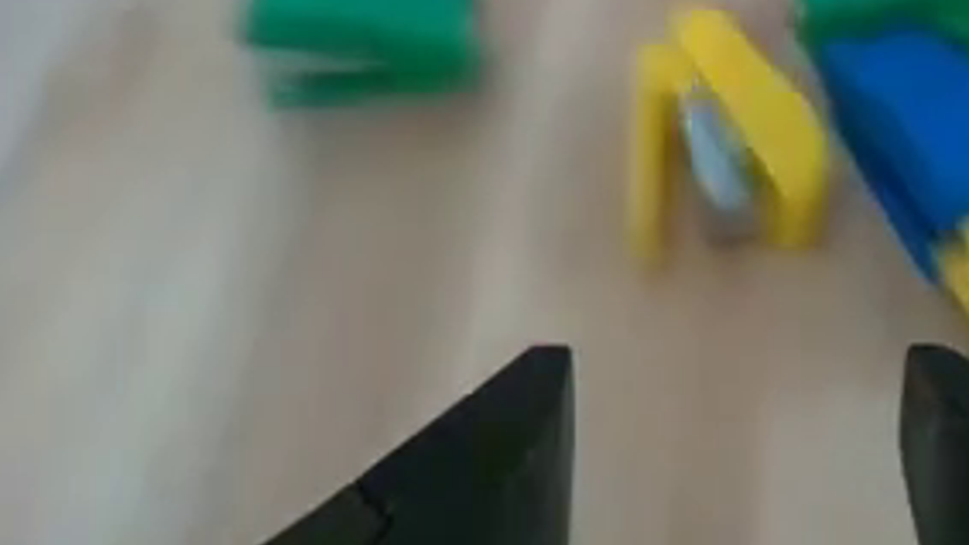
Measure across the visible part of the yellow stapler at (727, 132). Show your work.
Actual span: about 3.6 cm
Endpoints: (727, 15), (727, 238)
Span in the image = 238 - 15 = 223 px
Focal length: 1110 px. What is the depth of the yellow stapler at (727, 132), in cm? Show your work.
Distance = focal length * actual span / span in the image = 1110 * 3.6 / 223 = 17.9 cm
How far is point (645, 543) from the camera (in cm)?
15.1
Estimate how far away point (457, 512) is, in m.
0.070
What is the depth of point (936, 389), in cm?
9.6
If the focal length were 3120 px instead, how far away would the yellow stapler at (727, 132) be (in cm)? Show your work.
Distance = focal length * actual span / span in the image = 3120 * 3.6 / 223 = 50.4 cm
